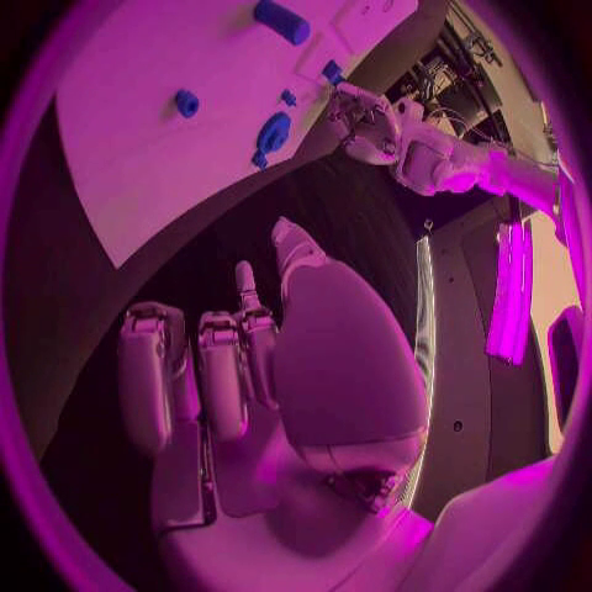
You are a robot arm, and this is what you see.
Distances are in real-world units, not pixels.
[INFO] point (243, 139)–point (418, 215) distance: 304 cm
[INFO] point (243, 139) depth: 18 cm
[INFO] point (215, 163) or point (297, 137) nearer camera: point (215, 163)
